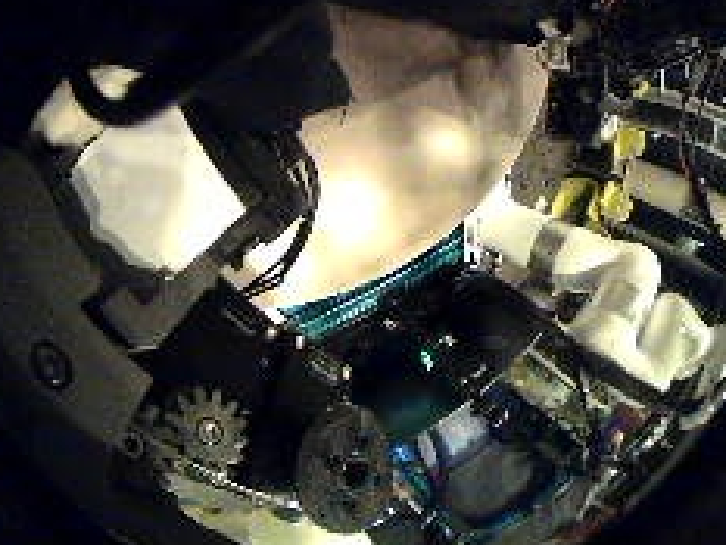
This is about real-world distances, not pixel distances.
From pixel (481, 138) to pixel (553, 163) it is 233cm.
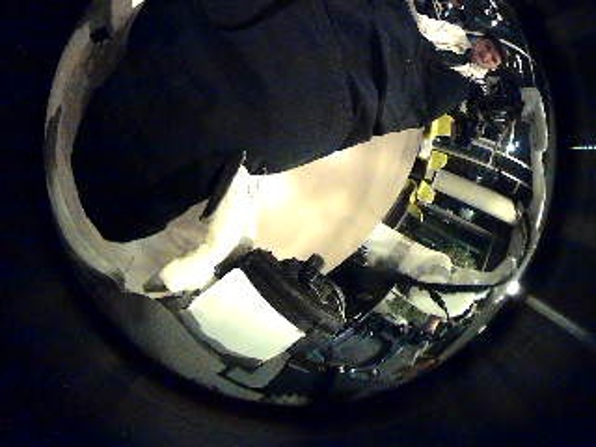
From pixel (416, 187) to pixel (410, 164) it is 259cm.
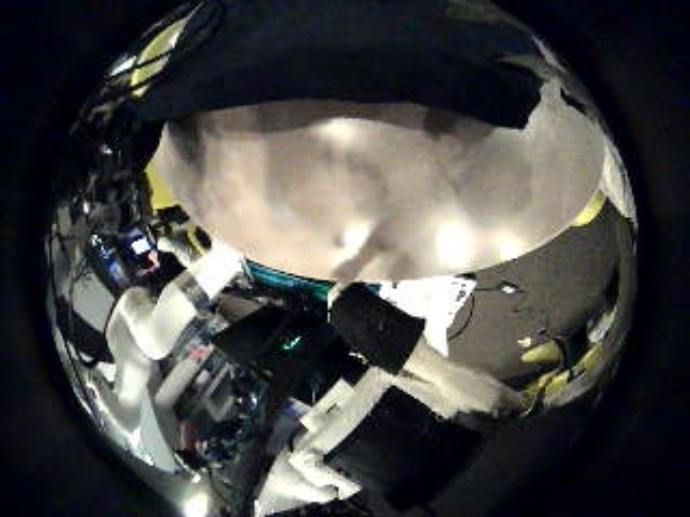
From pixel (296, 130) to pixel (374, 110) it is 7cm.
